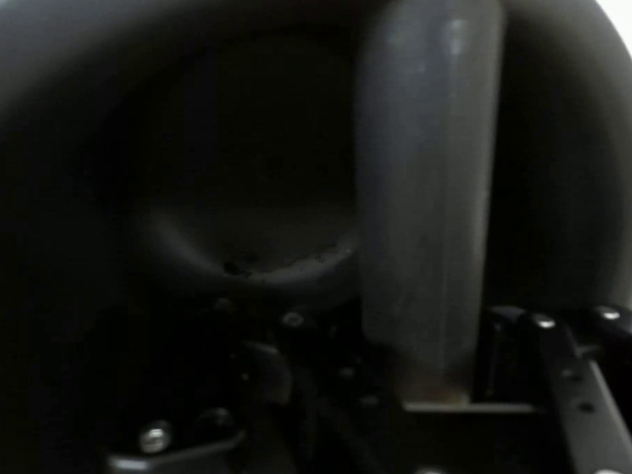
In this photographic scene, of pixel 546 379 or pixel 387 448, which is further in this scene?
pixel 546 379

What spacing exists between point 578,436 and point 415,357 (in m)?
0.05

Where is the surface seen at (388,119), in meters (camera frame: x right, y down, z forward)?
(0.015, -0.025, 0.106)

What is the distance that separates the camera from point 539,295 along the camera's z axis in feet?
0.54

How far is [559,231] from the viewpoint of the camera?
0.493 ft

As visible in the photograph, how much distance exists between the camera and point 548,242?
0.15 metres

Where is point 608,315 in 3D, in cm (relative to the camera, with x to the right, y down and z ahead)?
(7.4, 2.0, 12.9)

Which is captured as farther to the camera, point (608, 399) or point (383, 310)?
point (383, 310)

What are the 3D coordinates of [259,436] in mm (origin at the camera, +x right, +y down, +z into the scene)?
(-10, 36, 90)

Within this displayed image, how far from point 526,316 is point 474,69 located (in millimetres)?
66

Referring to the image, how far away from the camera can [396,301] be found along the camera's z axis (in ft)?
0.39

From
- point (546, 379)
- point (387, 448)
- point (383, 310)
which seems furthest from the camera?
point (383, 310)

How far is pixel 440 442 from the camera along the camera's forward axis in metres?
0.09

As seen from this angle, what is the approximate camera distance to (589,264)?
146 millimetres

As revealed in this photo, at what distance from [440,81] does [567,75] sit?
1.31 inches

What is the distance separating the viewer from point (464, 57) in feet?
0.32

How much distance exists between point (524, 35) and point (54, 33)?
8.9cm

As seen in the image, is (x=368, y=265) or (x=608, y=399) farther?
(x=368, y=265)

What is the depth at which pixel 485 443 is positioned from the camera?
0.09 meters

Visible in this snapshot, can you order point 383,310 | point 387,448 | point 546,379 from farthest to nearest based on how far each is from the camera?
point 383,310 → point 546,379 → point 387,448

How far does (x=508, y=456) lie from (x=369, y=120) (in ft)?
0.23

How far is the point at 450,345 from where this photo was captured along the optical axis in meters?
0.12
